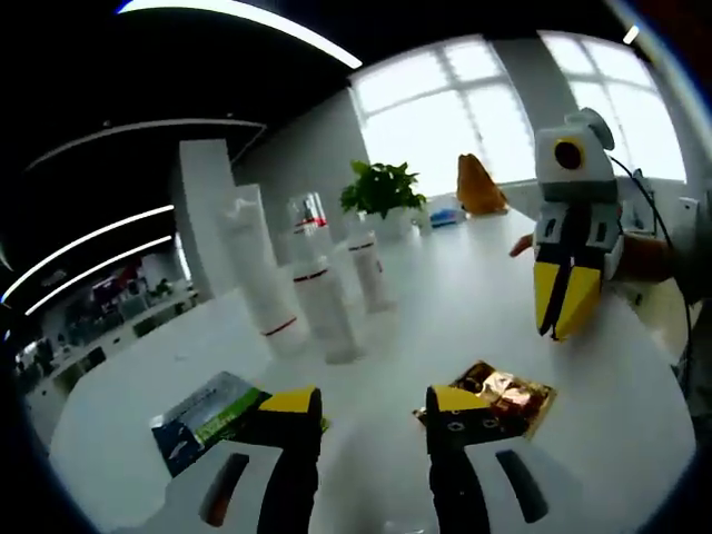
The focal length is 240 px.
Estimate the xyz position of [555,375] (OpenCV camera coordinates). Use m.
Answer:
(0.118, 0.059, 0.105)

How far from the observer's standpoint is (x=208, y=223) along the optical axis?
2.248 metres

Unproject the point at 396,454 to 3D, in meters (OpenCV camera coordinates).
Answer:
(0.015, 0.090, 0.098)

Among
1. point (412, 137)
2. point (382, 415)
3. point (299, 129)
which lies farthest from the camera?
point (299, 129)

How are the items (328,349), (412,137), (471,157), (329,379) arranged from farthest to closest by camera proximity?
(412,137) → (471,157) → (328,349) → (329,379)

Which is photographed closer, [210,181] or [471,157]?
[471,157]

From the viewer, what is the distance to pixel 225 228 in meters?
0.198

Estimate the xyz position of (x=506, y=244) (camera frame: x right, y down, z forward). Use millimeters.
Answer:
(291, -78, 431)

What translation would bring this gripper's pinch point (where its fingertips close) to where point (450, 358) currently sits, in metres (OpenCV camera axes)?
(0.065, 0.008, 0.041)

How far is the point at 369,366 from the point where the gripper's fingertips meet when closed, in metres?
0.065

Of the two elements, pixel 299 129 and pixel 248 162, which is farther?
pixel 248 162

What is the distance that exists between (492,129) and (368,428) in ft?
8.328

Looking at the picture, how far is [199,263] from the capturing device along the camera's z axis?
86.65 inches

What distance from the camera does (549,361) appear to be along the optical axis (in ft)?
0.391

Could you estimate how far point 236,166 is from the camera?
3.209 meters

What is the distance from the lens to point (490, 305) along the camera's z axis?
0.728 feet

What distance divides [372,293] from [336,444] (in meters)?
0.199

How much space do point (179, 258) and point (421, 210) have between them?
4.724 metres

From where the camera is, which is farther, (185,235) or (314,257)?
(185,235)

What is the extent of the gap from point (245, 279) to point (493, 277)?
303mm

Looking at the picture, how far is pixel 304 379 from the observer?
0.187 meters

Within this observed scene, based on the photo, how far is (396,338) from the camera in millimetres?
217

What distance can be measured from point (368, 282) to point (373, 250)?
0.038m

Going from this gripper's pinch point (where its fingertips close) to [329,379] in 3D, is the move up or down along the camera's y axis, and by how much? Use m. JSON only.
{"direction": "down", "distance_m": 0.030}

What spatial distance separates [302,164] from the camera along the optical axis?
269.5cm

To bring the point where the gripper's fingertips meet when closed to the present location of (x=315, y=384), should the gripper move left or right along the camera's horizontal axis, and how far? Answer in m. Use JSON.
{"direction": "left", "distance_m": 0.041}

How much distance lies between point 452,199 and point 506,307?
981 mm
